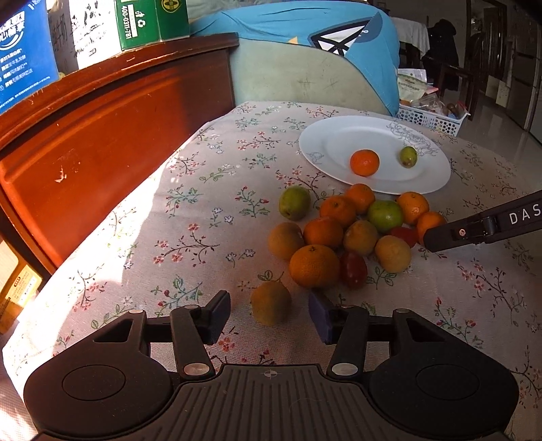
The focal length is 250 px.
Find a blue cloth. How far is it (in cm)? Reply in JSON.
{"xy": [276, 23], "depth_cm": 34.0}
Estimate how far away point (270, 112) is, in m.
0.418
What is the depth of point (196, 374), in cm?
5.8
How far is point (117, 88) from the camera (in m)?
0.220
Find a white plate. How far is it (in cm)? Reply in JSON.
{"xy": [322, 142], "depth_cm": 31.4}
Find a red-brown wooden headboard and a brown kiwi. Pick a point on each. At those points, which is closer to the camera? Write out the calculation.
Red-brown wooden headboard: at (101, 135), depth ≈ 22.6 cm
Brown kiwi: at (271, 302), depth ≈ 14.7 cm
Comparison: 14.7 < 22.6
Answer: brown kiwi
